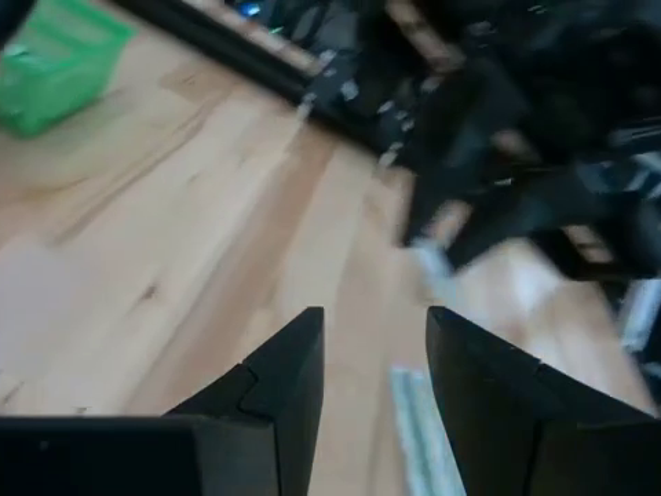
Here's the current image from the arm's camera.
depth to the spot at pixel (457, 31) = 7.9 inches
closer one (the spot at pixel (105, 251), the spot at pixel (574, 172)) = The spot at pixel (574, 172)
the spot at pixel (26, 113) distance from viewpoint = 10.9 inches
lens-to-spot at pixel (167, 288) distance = 10.1 inches
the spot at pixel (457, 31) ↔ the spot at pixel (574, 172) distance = 3.2 inches
